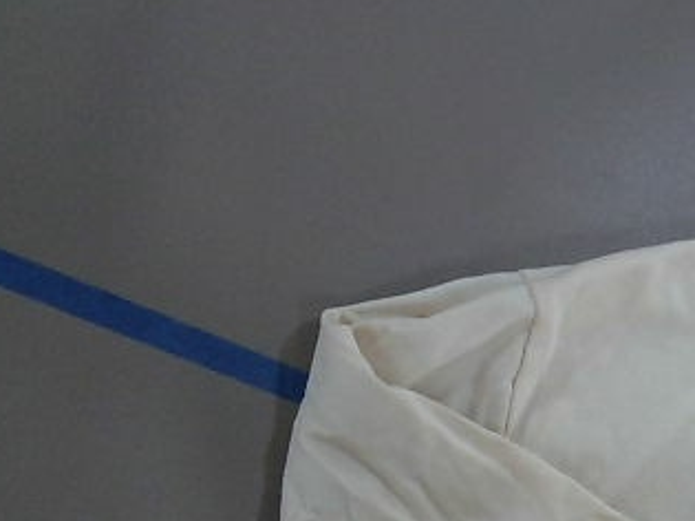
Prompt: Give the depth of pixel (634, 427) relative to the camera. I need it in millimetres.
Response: 336

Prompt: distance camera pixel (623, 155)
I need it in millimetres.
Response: 361

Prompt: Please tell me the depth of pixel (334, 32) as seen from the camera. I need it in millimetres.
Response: 345

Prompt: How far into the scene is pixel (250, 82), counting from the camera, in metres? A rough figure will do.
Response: 0.33

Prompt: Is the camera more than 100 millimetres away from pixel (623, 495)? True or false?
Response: True

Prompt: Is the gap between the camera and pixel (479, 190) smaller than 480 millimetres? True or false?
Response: True

